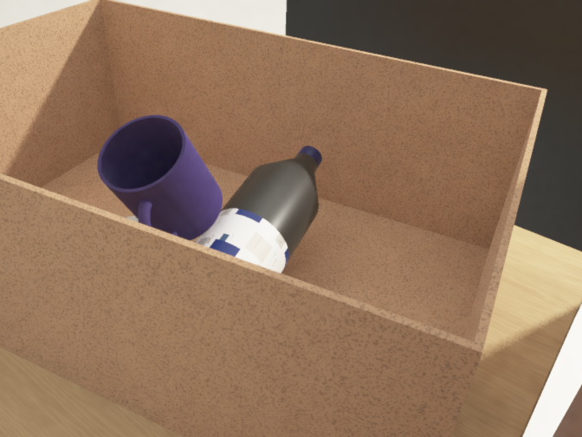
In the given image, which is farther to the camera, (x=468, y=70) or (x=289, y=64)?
(x=468, y=70)

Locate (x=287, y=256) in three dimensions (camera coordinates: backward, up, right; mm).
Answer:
(-555, -38, -3)

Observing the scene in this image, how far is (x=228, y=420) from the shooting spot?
16.85 inches

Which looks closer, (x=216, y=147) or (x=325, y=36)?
(x=216, y=147)

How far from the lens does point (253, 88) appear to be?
0.732m

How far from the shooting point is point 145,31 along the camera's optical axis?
2.499 ft

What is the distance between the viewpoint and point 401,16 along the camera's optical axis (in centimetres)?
101.1

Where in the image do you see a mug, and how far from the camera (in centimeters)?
[146, 161], 54.0 centimeters

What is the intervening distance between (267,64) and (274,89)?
0.110ft

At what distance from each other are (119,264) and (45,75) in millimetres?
451

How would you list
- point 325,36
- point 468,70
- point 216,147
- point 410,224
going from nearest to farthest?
point 410,224 → point 216,147 → point 468,70 → point 325,36

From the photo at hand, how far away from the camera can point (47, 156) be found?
763 mm

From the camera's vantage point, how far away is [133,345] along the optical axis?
0.431 metres

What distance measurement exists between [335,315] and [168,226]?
0.800ft

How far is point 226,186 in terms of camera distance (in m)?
0.792

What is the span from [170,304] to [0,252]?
0.167 metres

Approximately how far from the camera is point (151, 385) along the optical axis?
0.452 meters

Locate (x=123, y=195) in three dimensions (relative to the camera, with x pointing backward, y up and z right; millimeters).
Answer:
(-466, 19, -142)
